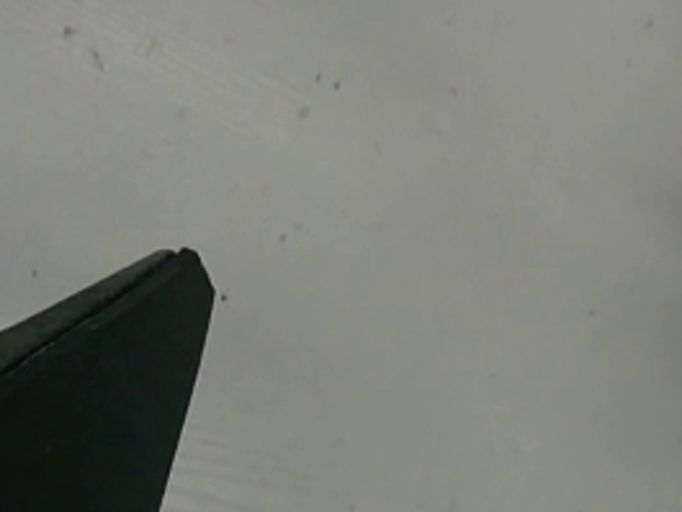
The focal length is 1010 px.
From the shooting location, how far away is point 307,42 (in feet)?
1.191

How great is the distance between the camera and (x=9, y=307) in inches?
13.14

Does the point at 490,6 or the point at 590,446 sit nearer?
the point at 490,6

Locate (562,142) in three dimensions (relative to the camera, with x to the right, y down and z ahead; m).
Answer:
(0.096, -0.049, 0.429)

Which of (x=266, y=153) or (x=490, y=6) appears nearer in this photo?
(x=266, y=153)

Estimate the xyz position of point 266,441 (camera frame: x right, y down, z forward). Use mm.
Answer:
(-25, 67, 386)

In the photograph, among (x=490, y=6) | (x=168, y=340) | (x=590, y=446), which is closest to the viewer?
(x=168, y=340)

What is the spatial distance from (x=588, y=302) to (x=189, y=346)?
13.11 inches

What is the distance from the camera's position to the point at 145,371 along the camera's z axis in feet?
0.437

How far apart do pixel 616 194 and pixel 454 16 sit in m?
0.122

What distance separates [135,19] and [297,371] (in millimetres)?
140

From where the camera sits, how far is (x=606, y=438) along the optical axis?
1.558 ft

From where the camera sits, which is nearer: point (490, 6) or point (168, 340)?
point (168, 340)

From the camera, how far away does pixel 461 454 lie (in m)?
0.433

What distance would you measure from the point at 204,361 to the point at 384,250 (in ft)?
0.258

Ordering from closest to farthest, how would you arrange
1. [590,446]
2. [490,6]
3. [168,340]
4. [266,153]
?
[168,340], [266,153], [490,6], [590,446]

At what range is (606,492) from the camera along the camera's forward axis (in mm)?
483

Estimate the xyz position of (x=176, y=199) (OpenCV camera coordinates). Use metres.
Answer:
(-0.054, -0.020, 0.352)

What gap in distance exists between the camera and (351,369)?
1.305 ft

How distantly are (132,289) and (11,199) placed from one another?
20.9 centimetres

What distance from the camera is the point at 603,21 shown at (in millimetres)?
429

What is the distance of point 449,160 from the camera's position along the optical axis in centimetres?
40.2

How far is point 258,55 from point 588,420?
0.770 ft
